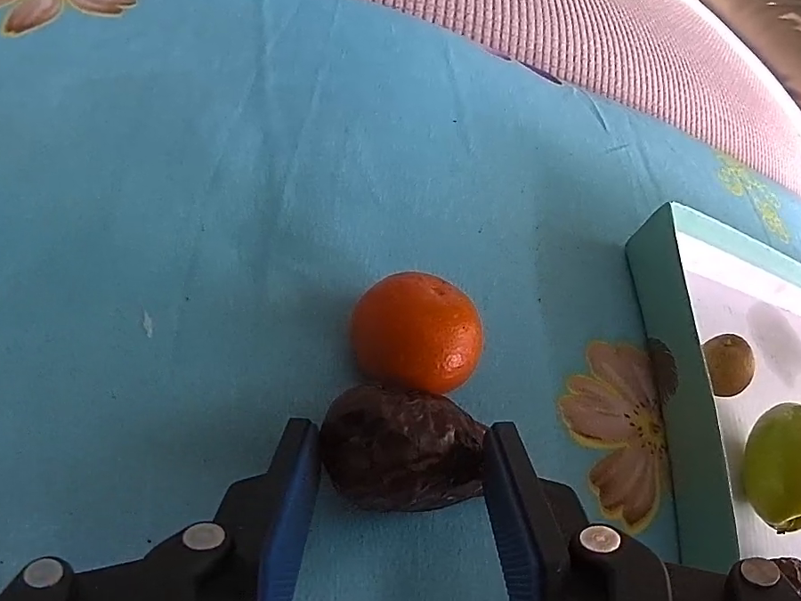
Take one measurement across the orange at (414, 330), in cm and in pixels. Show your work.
Actual size ≈ 3.6 cm
Endpoints: (351, 317), (482, 344)
Apparent size = √((482 − 351)² + (344 − 317)²) = 134 px
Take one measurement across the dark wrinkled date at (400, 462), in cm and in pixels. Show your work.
Actual size ≈ 2.8 cm
Endpoints: (396, 511), (407, 390)
Apparent size = √((407 − 396)² + (511 − 390)²) = 121 px
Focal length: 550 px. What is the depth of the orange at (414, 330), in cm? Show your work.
Distance = focal length × actual size / apparent size = 550 × 3.6 / 134 = 14.8 cm
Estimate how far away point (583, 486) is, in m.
0.155
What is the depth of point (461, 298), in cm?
14.7
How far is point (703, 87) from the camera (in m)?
0.402
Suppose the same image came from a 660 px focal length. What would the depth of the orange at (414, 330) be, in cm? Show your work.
Distance = focal length × actual size / apparent size = 660 × 3.6 / 134 = 17.7 cm
